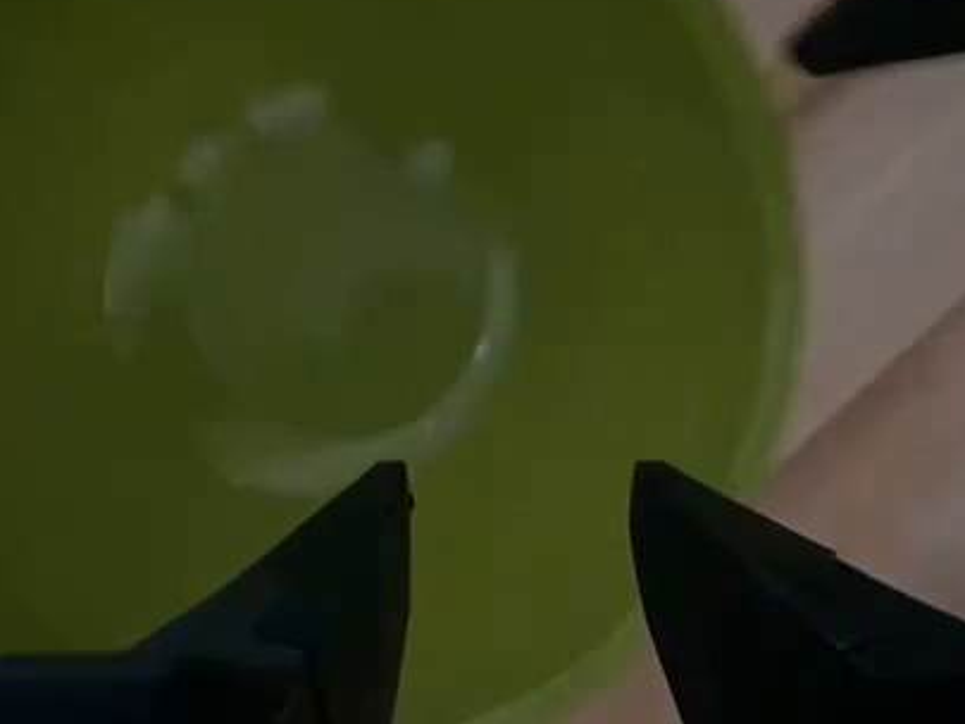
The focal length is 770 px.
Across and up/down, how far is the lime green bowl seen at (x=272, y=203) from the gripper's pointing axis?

Left: 0.063 m / up: 0.024 m.

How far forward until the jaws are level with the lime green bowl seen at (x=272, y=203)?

0.120 m.

